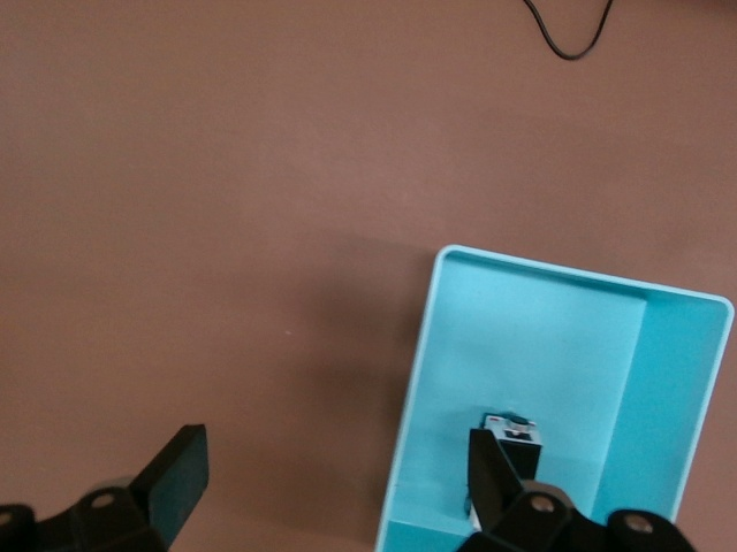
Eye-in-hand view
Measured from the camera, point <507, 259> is 14.3 inches away.
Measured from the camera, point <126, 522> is 3.9 inches away.
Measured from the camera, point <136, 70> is 17.6 inches away.
